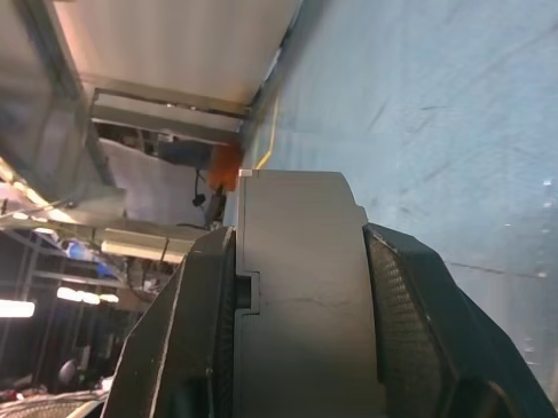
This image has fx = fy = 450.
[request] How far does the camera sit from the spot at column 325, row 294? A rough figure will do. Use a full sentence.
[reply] The distance between the lens and the spot at column 325, row 294 is 83 mm.
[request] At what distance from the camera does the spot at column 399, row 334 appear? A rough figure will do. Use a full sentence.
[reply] Seen from the camera, the spot at column 399, row 334 lies at a depth of 73 mm.
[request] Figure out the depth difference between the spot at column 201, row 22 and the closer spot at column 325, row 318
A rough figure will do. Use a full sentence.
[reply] Depth-wise, the spot at column 201, row 22 exceeds the spot at column 325, row 318 by 770 mm.
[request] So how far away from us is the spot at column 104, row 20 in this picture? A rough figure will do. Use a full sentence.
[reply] The z-distance from the camera to the spot at column 104, row 20 is 857 mm.
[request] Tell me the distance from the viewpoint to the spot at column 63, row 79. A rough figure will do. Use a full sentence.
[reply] In this image, the depth of the spot at column 63, row 79 is roughly 971 mm.
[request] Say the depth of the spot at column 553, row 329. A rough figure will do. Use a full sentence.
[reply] Along the camera's viewing axis, the spot at column 553, row 329 is 152 mm out.
